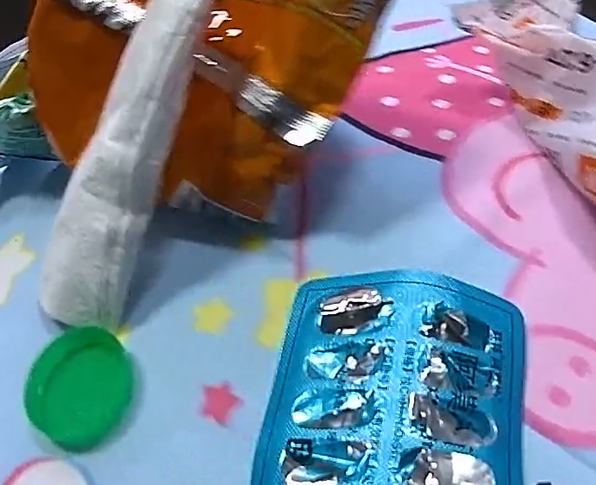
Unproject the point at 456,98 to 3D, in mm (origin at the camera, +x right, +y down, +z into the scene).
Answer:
(68, -66, 224)

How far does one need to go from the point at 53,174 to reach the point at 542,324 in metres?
0.219

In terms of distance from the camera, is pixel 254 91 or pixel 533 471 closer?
pixel 533 471

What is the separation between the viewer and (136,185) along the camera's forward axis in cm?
15.3

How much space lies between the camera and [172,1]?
15.3 cm

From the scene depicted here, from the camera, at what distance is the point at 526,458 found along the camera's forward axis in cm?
11.5

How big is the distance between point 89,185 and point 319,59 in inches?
3.08

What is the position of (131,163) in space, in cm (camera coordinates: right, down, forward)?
(-4.9, -2.5, 15.1)

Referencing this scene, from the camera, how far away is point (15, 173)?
24.6 cm

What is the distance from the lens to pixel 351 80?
6.02 inches

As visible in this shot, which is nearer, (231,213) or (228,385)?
(228,385)

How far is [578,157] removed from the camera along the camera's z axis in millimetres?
161

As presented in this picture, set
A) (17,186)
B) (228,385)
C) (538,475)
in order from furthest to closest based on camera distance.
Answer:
(17,186), (228,385), (538,475)

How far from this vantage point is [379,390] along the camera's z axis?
0.396 feet

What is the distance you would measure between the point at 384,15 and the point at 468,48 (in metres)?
0.126

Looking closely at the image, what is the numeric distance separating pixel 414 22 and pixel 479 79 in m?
0.075

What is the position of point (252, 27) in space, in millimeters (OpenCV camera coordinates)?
(-17, -71, 164)

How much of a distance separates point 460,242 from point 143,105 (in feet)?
0.353

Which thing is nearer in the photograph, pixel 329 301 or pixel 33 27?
pixel 329 301

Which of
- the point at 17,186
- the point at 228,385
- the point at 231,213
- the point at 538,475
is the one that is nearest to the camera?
the point at 538,475

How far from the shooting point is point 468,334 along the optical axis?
13.0cm

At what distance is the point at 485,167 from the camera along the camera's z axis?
190 mm

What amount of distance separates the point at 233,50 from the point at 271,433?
120mm
